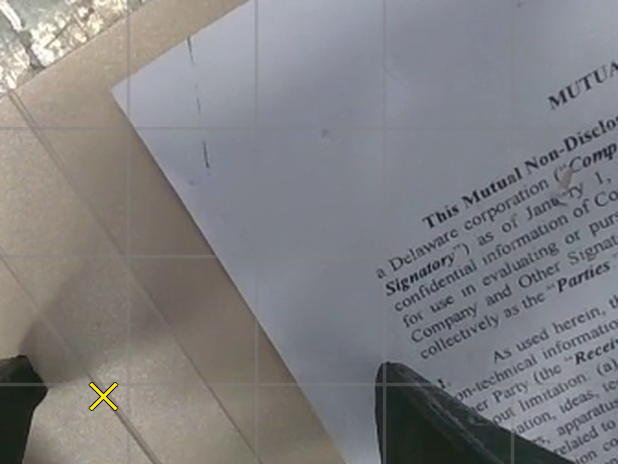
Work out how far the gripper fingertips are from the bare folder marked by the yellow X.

2.1 cm.

